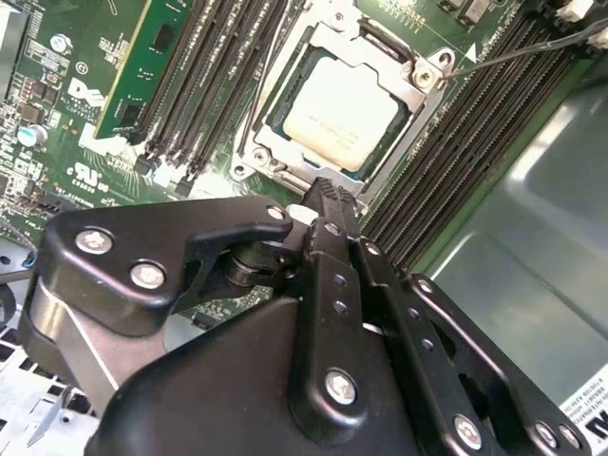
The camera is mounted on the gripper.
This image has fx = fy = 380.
Q1. Distance between the point seen at (411, 96) and point (368, 292) please
I need it in centimetres.
A1. 10.6 cm

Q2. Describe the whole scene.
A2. A green circuit board fills the upper part of the view, with a processor in a metal-framed socket and rows of long, dark slots on both sides. A black gripper with silver screws reaches up from the bottom. A smooth grey metal surface is visible at the right.

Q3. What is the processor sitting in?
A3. A metal-framed socket

Q4. What distance is point (399, 341) from the camera at, in centimetres?
A4. 8.4 cm

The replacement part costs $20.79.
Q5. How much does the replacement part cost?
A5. $20.79

Q6. hey which is further back, point (368, 292) or the point seen at (411, 96)
A6. the point seen at (411, 96)

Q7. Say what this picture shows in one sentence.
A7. A black robotic gripper is held over a green computer motherboard, close to a processor in its socket.

Q8. I need the actual distance from point (420, 418) to point (489, 101), not the on-screen one. I need it in centimetres.
A8. 16.0 cm

